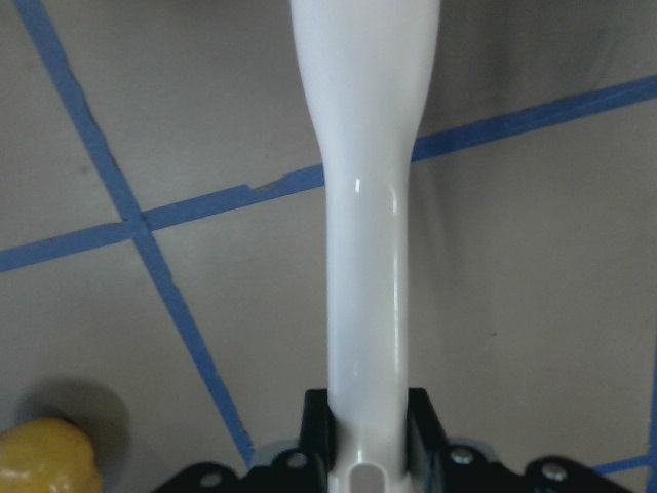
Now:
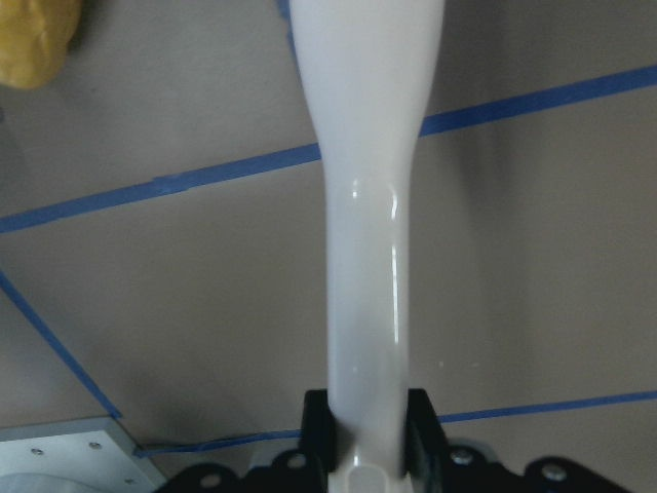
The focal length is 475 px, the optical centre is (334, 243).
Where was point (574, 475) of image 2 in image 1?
on the gripper
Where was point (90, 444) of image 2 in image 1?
out of view
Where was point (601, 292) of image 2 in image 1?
out of view
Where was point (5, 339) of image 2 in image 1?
out of view
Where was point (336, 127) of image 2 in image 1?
moved
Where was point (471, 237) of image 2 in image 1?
out of view
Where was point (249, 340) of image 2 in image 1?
out of view
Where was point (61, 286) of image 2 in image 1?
out of view
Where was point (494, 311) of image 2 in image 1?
out of view
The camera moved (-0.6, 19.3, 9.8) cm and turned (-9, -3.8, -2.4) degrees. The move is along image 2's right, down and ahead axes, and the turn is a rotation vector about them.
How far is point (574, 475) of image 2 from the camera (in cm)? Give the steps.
In image 1: it moves with the camera, so can't triangulate
Estimated depth ≈ 10.3 cm
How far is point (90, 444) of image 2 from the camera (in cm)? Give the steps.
In image 1: out of view, so can't triangulate
Estimated depth ≈ 40.6 cm
